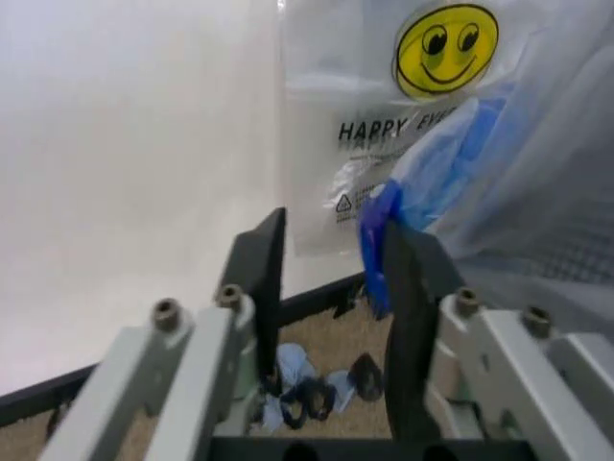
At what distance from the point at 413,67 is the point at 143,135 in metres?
0.268

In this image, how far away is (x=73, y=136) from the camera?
28.5 centimetres

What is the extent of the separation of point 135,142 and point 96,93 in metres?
0.045

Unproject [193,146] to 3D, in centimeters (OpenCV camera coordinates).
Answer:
(-11.7, -6.9, 32.8)

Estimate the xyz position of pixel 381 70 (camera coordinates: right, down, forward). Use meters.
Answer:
(0.073, -0.116, 0.295)

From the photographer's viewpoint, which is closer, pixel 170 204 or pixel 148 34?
pixel 148 34

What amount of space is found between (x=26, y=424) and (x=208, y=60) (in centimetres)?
48.5

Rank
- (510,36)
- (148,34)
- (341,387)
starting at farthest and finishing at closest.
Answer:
(341,387), (510,36), (148,34)

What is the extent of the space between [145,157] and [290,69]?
0.537ft

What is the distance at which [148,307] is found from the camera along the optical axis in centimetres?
42.6

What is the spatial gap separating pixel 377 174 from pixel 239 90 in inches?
6.37

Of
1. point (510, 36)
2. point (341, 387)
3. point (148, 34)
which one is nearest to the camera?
point (148, 34)

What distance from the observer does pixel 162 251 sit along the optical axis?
15.17 inches

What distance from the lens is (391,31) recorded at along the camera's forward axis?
27.9 centimetres

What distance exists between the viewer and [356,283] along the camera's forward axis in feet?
1.879

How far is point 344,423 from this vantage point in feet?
1.583

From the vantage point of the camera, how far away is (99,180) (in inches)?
12.32

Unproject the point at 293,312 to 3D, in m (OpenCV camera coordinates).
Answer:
(-0.020, 0.104, 0.549)

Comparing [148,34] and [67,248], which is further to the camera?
[67,248]

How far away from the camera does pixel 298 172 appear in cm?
32.8

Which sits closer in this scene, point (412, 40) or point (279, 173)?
point (412, 40)

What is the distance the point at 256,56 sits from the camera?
300mm

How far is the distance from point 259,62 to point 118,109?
13.5 centimetres
